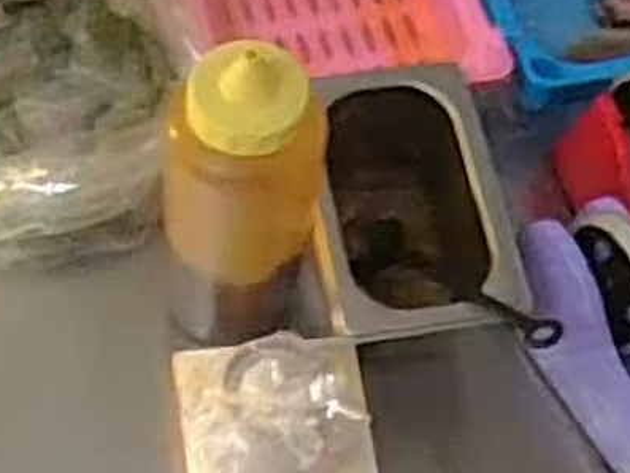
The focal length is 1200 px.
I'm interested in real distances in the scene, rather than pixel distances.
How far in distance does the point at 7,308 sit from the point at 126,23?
19.6cm

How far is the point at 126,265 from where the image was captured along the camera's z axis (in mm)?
772

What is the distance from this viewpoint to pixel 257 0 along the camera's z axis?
848 mm

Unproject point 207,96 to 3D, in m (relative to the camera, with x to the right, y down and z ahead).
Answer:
(-0.052, -0.067, 0.577)

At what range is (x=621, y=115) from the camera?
764 mm

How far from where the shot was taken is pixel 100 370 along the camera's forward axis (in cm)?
76.4

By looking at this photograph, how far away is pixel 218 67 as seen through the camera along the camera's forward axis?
57.4 cm

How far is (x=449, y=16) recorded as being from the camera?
0.818m

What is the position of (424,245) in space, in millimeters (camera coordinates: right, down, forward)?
(69, 6, 771)

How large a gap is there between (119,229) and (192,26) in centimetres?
13.8

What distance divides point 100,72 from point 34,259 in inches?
4.95

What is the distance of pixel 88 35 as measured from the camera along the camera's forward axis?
0.759m

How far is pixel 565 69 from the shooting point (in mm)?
789

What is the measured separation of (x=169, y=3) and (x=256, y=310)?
0.205 metres

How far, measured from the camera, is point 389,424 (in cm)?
87.5

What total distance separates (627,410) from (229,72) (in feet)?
1.025

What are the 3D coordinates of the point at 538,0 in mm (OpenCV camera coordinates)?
(159, -168, 890)

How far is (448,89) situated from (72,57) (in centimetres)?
23.6
